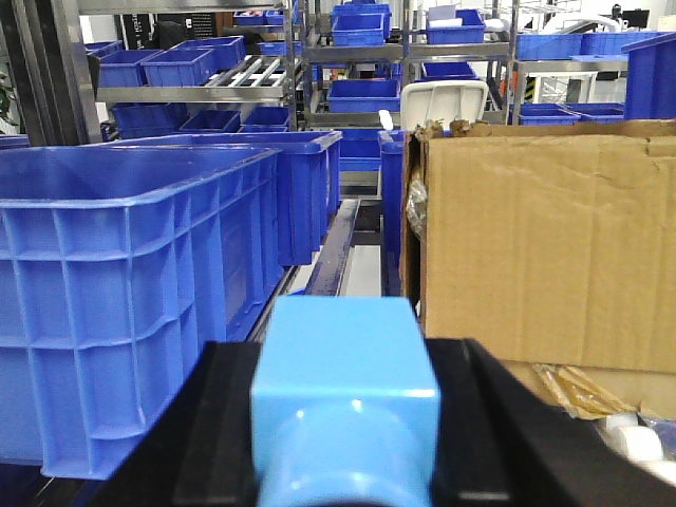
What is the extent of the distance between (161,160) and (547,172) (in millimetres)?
496

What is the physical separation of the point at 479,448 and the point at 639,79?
44.20 inches

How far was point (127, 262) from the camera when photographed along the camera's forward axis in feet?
0.923

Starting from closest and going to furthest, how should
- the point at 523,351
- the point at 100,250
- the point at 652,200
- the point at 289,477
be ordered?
1. the point at 289,477
2. the point at 100,250
3. the point at 652,200
4. the point at 523,351

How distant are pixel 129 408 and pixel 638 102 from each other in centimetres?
104.6

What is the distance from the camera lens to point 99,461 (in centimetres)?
31.0

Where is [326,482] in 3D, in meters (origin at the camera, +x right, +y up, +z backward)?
(-0.002, -0.033, -0.071)

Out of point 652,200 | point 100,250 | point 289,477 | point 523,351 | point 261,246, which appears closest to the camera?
point 289,477

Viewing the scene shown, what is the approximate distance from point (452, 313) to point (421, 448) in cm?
30.7

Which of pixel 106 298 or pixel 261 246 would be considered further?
pixel 261 246

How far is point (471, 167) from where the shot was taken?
35.4cm

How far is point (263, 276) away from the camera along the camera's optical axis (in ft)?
1.937

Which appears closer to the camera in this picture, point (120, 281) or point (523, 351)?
point (120, 281)

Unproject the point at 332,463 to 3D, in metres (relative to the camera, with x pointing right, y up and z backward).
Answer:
(-0.001, -0.031, -0.073)

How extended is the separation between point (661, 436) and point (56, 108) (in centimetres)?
92.7

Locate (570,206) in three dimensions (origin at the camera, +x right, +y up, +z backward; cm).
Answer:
(15.4, 2.2, -35.1)

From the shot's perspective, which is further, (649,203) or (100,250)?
(649,203)

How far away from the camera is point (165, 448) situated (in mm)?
79

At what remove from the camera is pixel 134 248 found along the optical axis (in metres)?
0.284

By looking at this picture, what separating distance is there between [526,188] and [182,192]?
0.737ft

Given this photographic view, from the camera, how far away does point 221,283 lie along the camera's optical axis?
16.40 inches

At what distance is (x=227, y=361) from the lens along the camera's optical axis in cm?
10.0

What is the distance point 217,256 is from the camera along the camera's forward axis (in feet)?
1.341
